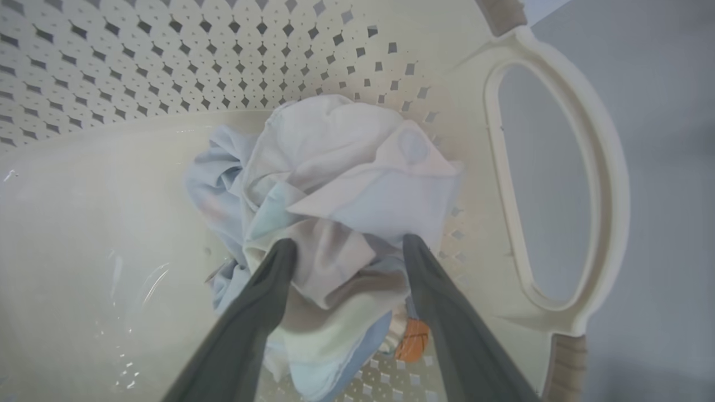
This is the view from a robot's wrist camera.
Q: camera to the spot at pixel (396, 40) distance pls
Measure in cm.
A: About 11.1 centimeters.
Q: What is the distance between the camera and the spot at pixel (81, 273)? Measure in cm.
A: About 15.2 centimeters.
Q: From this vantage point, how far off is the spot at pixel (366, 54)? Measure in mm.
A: About 122 millimeters.
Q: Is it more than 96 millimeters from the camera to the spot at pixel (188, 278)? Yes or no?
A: Yes.
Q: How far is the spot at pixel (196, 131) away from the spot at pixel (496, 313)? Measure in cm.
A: About 18.7 centimeters.
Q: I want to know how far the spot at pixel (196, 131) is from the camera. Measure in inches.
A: About 6.4 inches.
